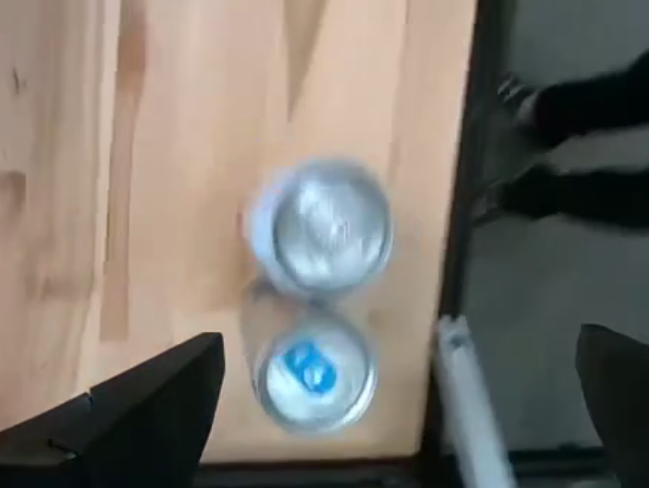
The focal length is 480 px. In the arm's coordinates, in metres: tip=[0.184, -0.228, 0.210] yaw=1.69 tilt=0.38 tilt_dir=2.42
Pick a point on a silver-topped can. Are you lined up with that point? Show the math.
Silver-topped can: pixel (319, 227)
Where the gripper would land: (304, 294)
Error right in the image ≈ 0.006 m
Error up in the image ≈ 0.028 m
Image right, in the arm's axes = (cos(yaw), sin(yaw)) = (cos(1.69), sin(1.69)) = (-0.119, 0.993)
Image up, in the arm's axes = (-sin(yaw), cos(yaw)) = (-0.993, -0.119)
Move = error right × image right + error up × image up = 0.006 × (-0.119, 0.993) + 0.028 × (-0.993, -0.119) = (-0.029, 0.003) m
New position = tip + move = (0.184, -0.228) + (-0.029, 0.003) = (0.155, -0.225) m
Length of the move = √((-0.029)² + 0.003²) = 0.029 m
Lined up (within 0.02 m)? 0.029 ≥ 0.02, so no
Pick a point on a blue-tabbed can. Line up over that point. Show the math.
Blue-tabbed can: pixel (311, 376)
Where the gripper would land: (304, 294)
Error right in the image ≈ 0.000 m
Error up in the image ≈ -0.032 m
Image right, in the arm's axes = (cos(yaw), sin(yaw)) = (cos(1.69), sin(1.69)) = (-0.119, 0.993)
Image up, in the arm's axes = (-sin(yaw), cos(yaw)) = (-0.993, -0.119)
Move = error right × image right + error up × image up = 0.000 × (-0.119, 0.993) + (-0.032) × (-0.993, -0.119) = (0.032, 0.004) m
New position = tip + move = (0.184, -0.228) + (0.032, 0.004) = (0.216, -0.224) m
Length of the move = √(0.032² + 0.004²) = 0.032 m
Lined up to begin with (within 0.02 m)? 0.032 ≥ 0.02, so no
